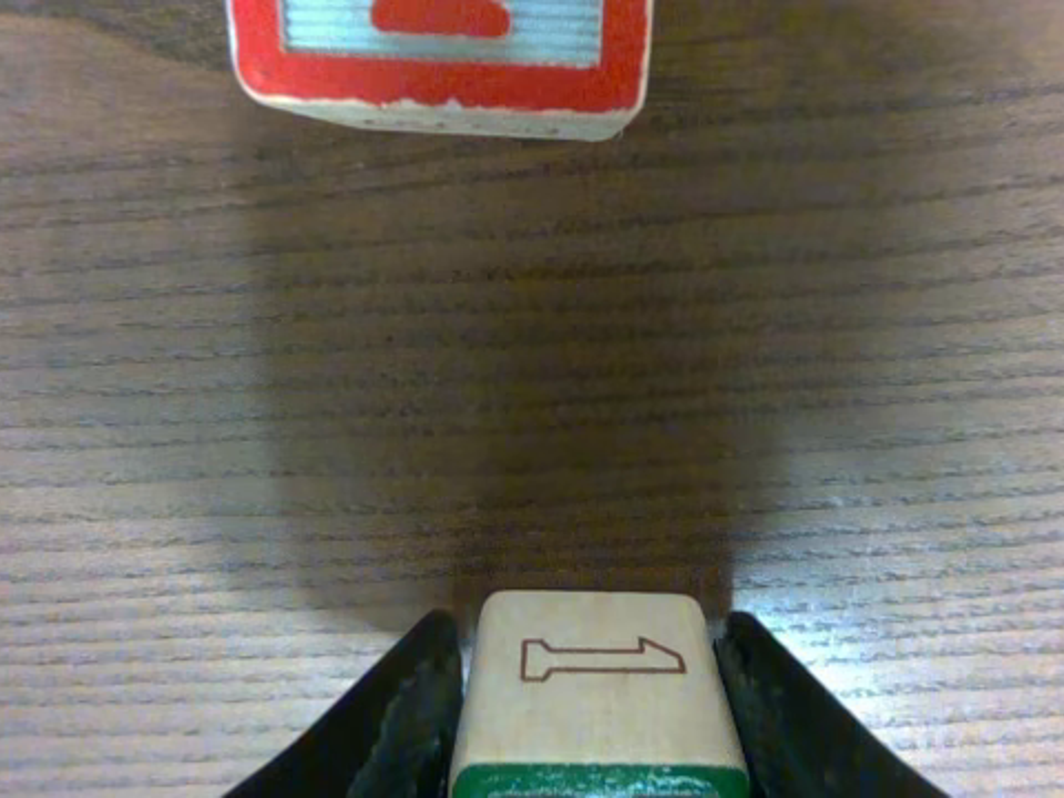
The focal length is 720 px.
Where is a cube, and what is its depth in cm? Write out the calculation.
Pixel: (599, 719)
Edges: (468, 694), (723, 694)
Size in the image = 723 − 468 = 255 px
True size ≈ 2.7 cm
Distance = focal length × true size ÷ size in the image = 720 × 2.7 ÷ 255 = 7.6 cm
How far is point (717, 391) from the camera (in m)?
0.09
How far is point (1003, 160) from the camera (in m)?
0.08
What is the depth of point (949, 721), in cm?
10.6
